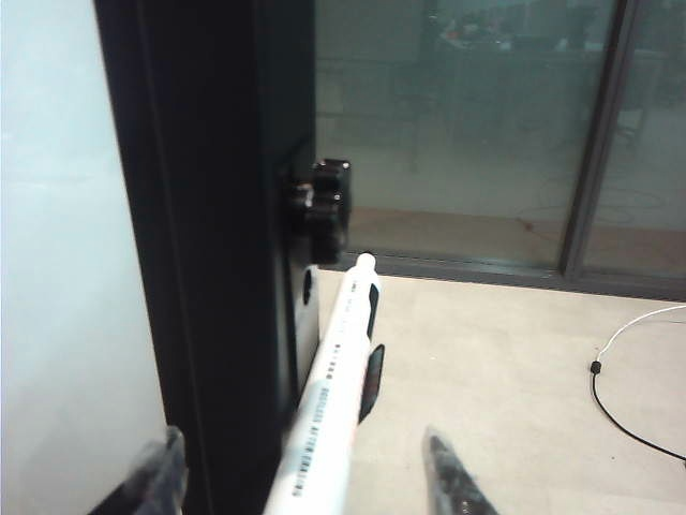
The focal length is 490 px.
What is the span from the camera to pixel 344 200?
105 millimetres

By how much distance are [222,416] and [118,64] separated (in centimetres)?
7.9

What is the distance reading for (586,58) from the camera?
136.0cm

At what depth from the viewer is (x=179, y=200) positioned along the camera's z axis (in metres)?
0.093

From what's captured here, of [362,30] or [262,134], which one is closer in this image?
[262,134]

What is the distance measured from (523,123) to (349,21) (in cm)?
58.1

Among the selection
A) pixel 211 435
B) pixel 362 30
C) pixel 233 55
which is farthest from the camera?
pixel 362 30

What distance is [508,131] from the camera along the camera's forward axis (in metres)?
1.460

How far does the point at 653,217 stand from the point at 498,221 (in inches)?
19.44

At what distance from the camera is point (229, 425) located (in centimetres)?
11.7

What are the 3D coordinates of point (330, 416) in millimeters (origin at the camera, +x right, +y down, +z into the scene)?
(-4, 37, 113)

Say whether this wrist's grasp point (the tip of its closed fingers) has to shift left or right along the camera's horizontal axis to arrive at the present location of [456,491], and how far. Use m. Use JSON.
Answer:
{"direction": "right", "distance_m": 0.027}

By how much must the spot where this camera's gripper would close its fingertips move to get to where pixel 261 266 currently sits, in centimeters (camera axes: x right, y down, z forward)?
(-0.9, -3.5, 0.1)

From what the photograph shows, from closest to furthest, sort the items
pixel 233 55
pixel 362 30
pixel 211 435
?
pixel 233 55 → pixel 211 435 → pixel 362 30

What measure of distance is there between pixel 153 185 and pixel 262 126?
2.7 centimetres

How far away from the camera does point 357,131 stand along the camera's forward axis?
1.479 m

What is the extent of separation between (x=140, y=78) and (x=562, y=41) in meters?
1.511

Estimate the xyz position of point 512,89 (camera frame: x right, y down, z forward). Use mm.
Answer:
(469, -476, 1403)

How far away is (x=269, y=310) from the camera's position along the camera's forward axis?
0.102m

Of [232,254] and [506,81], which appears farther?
[506,81]

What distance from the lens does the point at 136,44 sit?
84mm

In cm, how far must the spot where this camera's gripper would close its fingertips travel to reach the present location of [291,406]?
2.5

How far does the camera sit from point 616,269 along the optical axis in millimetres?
1671

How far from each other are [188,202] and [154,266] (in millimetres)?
22

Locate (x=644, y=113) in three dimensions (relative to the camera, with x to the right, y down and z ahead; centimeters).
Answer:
(86.5, -41.8, 143.3)

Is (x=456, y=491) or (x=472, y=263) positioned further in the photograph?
(x=472, y=263)
